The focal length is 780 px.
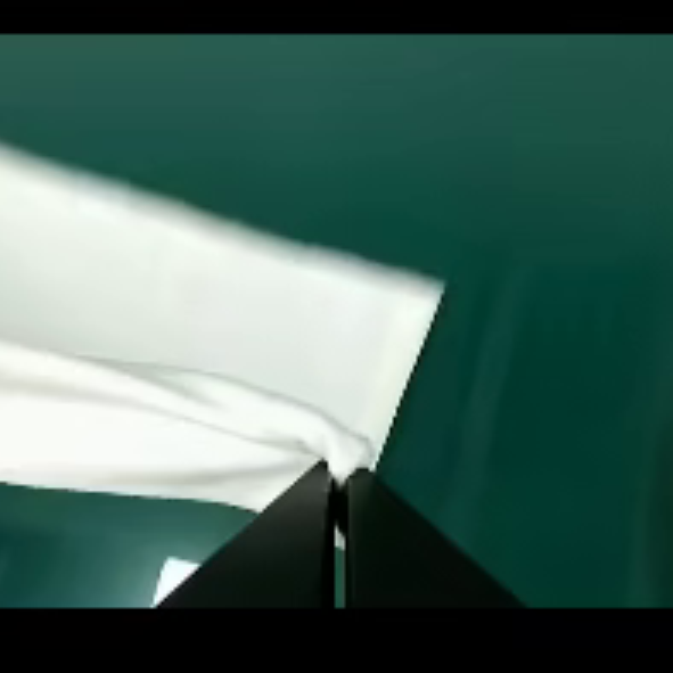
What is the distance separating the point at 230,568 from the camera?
4.41 inches

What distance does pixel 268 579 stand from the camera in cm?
10.9

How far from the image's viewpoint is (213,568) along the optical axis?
112 millimetres

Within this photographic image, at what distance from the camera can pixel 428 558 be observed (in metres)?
0.118

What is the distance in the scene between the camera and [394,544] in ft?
0.403

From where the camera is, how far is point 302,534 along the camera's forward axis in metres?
0.126

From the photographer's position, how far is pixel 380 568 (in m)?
0.115

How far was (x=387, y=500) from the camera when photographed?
14.2 centimetres
